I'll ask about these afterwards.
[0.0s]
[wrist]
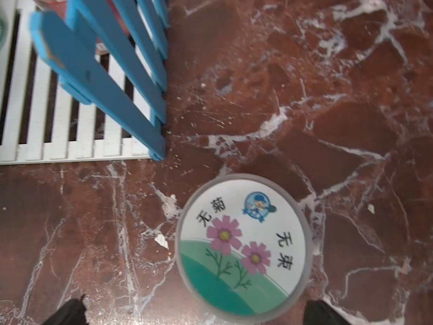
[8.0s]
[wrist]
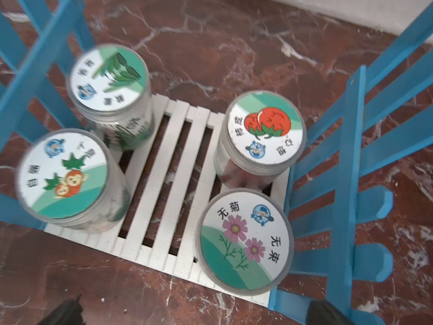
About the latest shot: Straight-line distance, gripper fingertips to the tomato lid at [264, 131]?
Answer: ~0.180 metres
